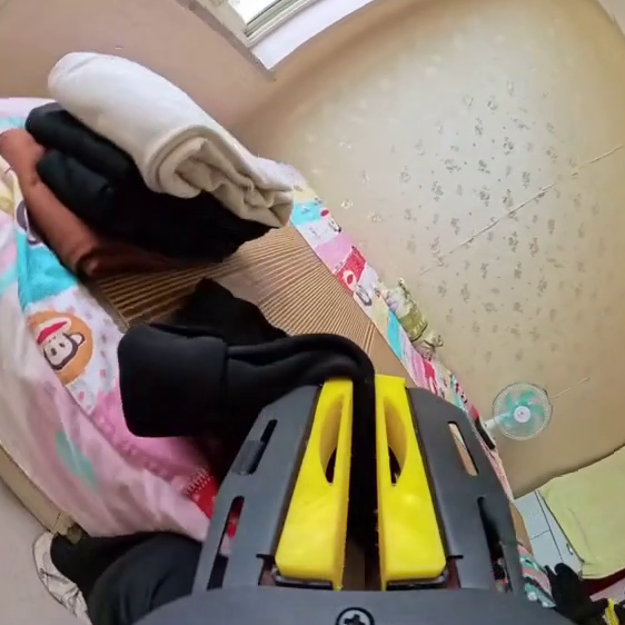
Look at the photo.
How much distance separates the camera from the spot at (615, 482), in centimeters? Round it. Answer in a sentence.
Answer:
Along the camera's viewing axis, the spot at (615, 482) is 136 cm out.
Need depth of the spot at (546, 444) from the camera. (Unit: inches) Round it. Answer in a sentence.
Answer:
The estimated depth of the spot at (546, 444) from the camera is 68 in.
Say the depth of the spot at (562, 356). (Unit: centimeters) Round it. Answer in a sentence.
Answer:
In this image, the depth of the spot at (562, 356) is roughly 159 cm.
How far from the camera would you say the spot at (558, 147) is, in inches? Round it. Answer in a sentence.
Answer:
Measured from the camera, the spot at (558, 147) is 53 in away.
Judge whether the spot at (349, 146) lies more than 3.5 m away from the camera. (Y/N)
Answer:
N
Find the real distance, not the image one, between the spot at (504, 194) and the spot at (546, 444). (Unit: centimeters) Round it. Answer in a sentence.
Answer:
From the spot at (504, 194) to the spot at (546, 444) it is 179 cm.
